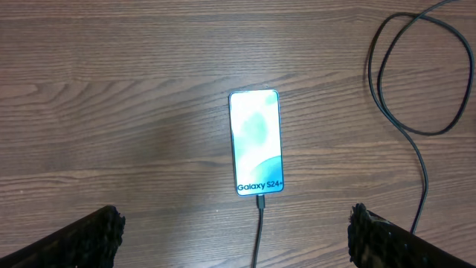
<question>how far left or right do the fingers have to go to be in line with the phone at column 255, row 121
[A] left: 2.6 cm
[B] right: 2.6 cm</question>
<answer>B</answer>
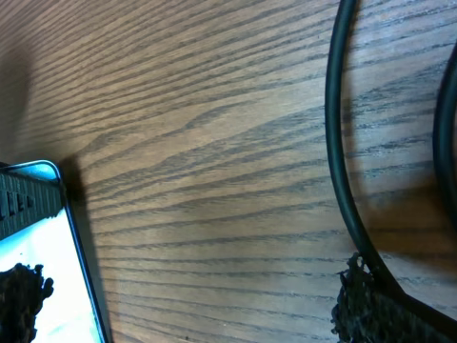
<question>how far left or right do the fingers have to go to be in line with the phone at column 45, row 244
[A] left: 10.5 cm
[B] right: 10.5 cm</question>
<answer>A</answer>
